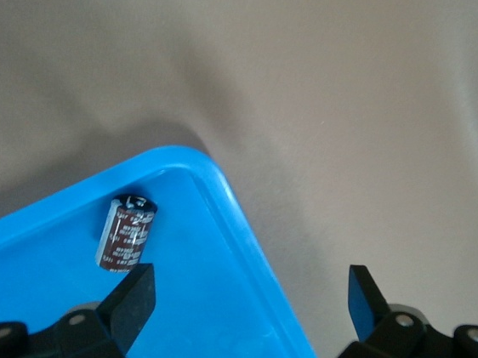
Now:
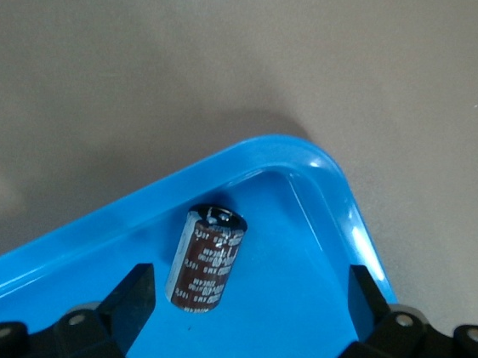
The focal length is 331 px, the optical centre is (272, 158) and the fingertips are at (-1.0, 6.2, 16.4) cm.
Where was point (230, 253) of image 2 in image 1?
[144, 228]
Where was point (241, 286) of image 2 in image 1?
[154, 252]
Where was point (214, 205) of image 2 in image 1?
[132, 194]
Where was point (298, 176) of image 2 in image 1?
[192, 174]
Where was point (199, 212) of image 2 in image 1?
[120, 199]
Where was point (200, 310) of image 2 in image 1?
[122, 270]
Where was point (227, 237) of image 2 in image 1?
[141, 217]
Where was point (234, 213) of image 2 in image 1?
[147, 200]
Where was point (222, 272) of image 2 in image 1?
[138, 242]
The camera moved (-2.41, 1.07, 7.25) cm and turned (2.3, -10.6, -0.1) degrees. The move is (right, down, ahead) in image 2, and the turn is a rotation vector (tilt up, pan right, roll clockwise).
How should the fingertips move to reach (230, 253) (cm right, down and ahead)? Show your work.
In image 1: (144, 228)
Lens distortion: small
Without the rotation = (144, 228) rotated by (-2.3, 10.6, 0.1) degrees = (209, 238)
Parallax in x = 209 - 230 = -21 px
Pixels from centre = 209 - 272 = -63 px
Depth = (focal length × move right - pixels from centre × move ahead) / parallax = (331 × (-2.41) - (-63) × 7.25) / (-21) = (-797.71 - (-456.75)) / (-21) = -340.96 / (-21) = 16.2 cm
Right of the camera = (x - centre x) × depth / focal length = (230 - 272) × 16.2 / 331 = -2.1 cm
Down from the camera = (y - centre y) × depth / focal length = (253 - 158) × 16.2 / 331 = 4.6 cm
From the fingertips = (right, down, depth) - fingertips = (-2.1, 4.6, 16.2) - (-1.0, 6.2, 16.4) = (-1.1, -1.6, -0.2) cm
Between the fingers? maybe
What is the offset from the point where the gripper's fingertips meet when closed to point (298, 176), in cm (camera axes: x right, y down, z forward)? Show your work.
In image 1: (192, 174)
Lens distortion: small
Without the rotation = (192, 174) rotated by (-2.3, 10.6, 0.1) degrees = (255, 187)
Parallax in x = 255 - 298 = -43 px
Pixels from centre = 255 - 272 = -17 px
Depth = (focal length × move right - pixels from centre × move ahead) / parallax = (331 × (-2.41) - (-17) × 7.25) / (-43) = (-797.71 - (-123.25)) / (-43) = -674.46 / (-43) = 15.7 cm
Right of the camera = (x - centre x) × depth / focal length = (298 - 272) × 15.7 / 331 = 1.2 cm
Down from the camera = (y - centre y) × depth / focal length = (176 - 158) × 15.7 / 331 = 0.9 cm
From the fingertips = (right, down, depth) - fingertips = (1.2, 0.9, 15.7) - (-1.0, 6.2, 16.4) = (2.2, -5.3, -0.7) cm
Between the fingers? no
